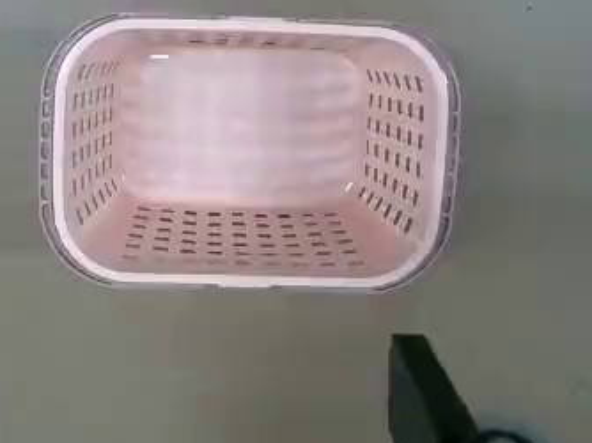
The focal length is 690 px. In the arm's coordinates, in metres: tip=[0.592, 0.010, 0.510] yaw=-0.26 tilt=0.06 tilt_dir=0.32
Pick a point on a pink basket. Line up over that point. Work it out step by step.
Pink basket: at (254, 240)
Going straight down, the gripper lands at: (201, 125)
Error right in the picture ≈ 0.045 m
Error up in the picture ≈ -0.092 m
Picture right, in the arm's axes = (cos(yaw), sin(yaw)) = (cos(-0.26), sin(-0.26)) = (0.966, -0.257)
Picture up, in the arm's axes = (-sin(yaw), cos(yaw)) = (0.257, 0.966)
Move = error right * picture right + error up * picture up = 0.045 * (0.966, -0.257) + (-0.092) * (0.257, 0.966) = (0.020, -0.100) m
Target = tip + move = (0.592, 0.010) + (0.020, -0.100) = (0.612, -0.090) m
Length of the move = sqrt(0.020^2 + (-0.100)^2) = 0.102 m
Lined up before moving (within 0.02 m)? 0.102 >= 0.02, so no
